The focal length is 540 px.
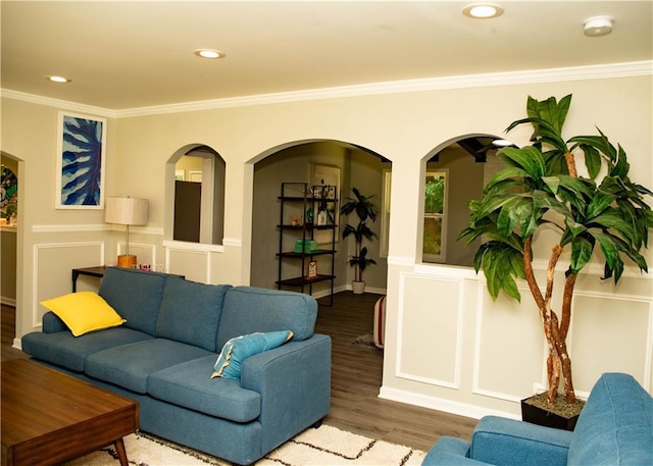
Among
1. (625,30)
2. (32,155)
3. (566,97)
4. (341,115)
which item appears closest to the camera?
(625,30)

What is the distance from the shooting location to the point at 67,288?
18.3ft

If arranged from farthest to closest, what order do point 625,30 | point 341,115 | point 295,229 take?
point 295,229 → point 341,115 → point 625,30

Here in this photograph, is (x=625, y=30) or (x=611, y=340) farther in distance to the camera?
(x=611, y=340)

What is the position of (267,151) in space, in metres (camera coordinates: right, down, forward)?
(-0.53, -0.73, 4.87)

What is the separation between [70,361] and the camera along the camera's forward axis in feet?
12.0

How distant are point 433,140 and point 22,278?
4052 mm

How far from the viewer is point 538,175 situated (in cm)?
308

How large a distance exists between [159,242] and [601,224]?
419 cm

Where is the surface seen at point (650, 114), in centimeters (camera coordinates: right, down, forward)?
(199, -73, 334)

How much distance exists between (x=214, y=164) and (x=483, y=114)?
13.4 feet

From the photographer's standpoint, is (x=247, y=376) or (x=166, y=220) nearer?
(x=247, y=376)

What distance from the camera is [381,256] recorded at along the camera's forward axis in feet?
30.4

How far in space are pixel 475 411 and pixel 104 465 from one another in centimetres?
248

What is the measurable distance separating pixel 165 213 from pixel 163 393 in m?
2.77

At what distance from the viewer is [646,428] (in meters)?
1.51

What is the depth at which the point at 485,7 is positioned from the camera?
2.54m

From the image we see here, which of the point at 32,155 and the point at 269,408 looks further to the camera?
the point at 32,155

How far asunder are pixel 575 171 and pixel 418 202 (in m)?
1.21

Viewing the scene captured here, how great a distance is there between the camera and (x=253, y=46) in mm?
3295

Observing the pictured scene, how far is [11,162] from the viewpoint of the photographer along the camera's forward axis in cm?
734

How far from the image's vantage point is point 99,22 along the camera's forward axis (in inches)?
116

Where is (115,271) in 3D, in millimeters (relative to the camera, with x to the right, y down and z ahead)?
(-1760, 324, 4539)
